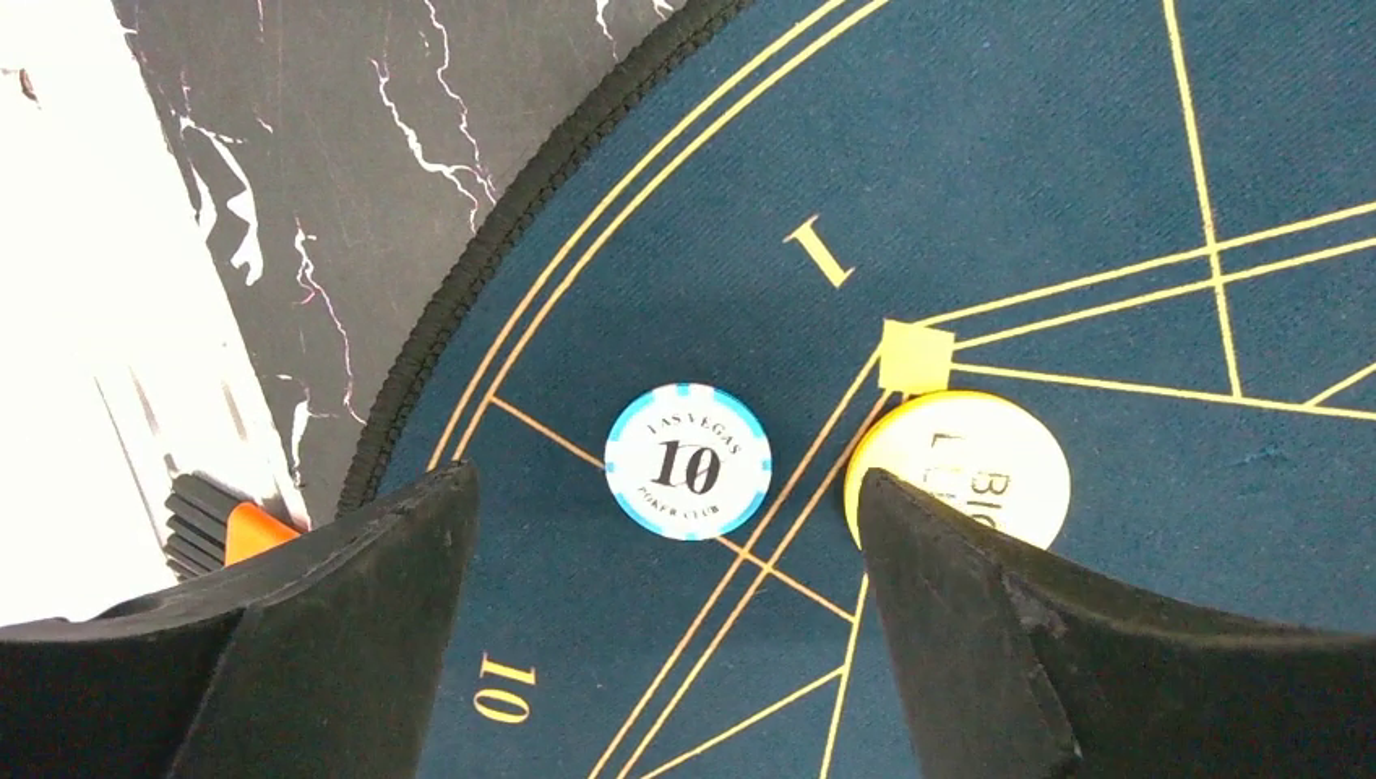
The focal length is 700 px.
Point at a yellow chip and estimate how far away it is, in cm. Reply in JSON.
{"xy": [958, 442], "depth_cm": 16.0}
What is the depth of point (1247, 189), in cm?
14.0
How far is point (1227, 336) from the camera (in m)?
0.150
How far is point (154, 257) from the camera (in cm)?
19.7
